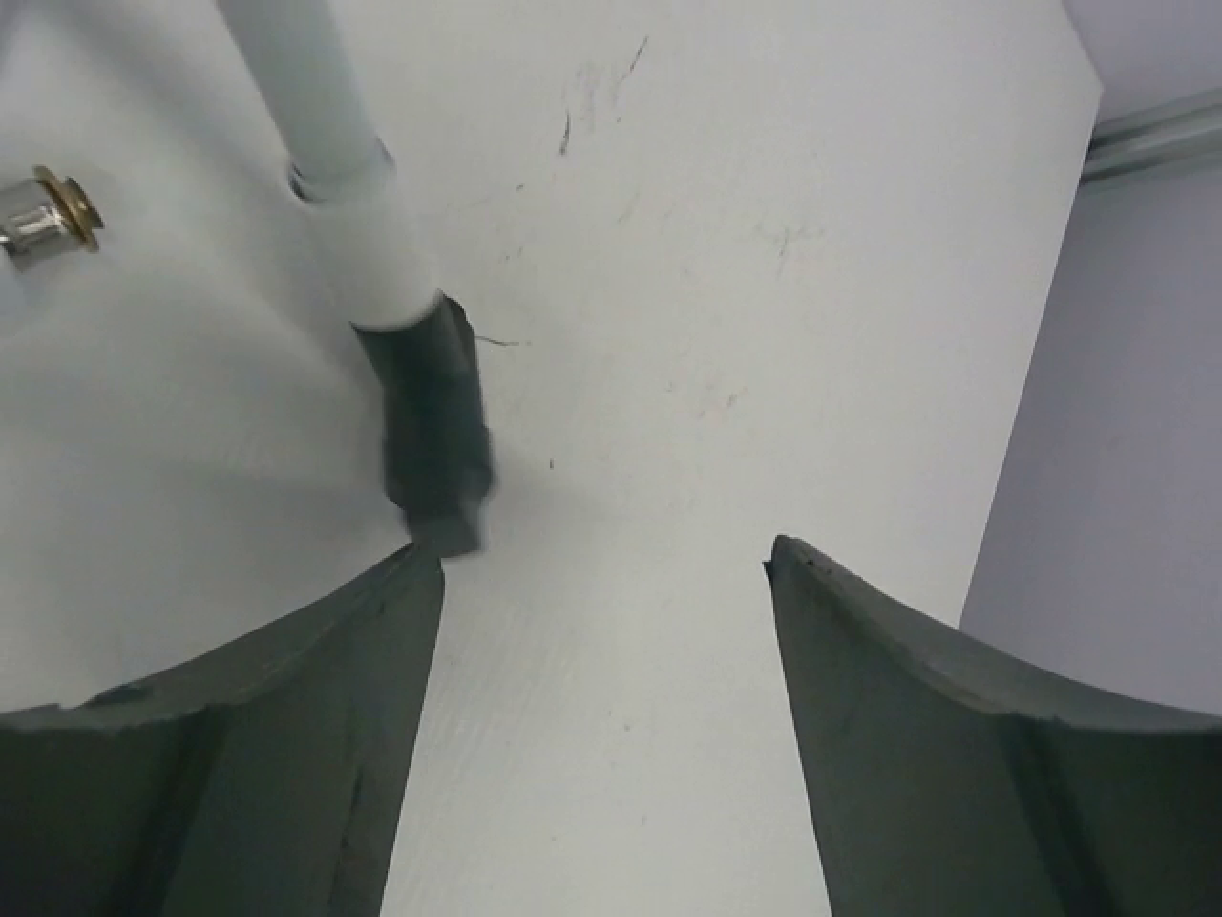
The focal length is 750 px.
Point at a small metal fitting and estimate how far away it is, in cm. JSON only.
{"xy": [48, 214], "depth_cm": 15.2}
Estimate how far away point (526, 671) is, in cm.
22.5
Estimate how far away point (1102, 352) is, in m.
0.432
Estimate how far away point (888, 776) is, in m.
0.085
